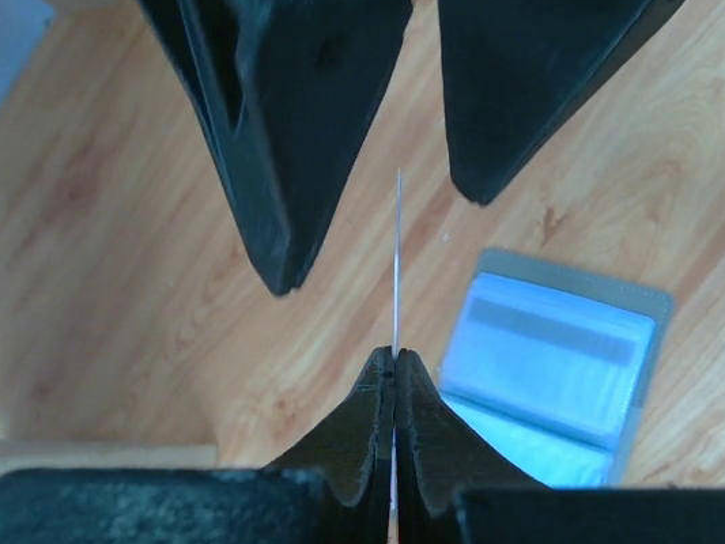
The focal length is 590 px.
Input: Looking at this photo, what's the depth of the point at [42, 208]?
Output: About 51.3 cm
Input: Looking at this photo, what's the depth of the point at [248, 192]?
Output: About 11.6 cm
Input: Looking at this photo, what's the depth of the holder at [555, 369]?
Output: About 28.8 cm
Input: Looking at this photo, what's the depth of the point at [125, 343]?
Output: About 43.8 cm
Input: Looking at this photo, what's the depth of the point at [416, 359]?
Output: About 13.5 cm
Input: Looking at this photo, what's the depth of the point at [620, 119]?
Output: About 31.4 cm
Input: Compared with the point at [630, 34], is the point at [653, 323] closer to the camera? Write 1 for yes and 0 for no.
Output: 0
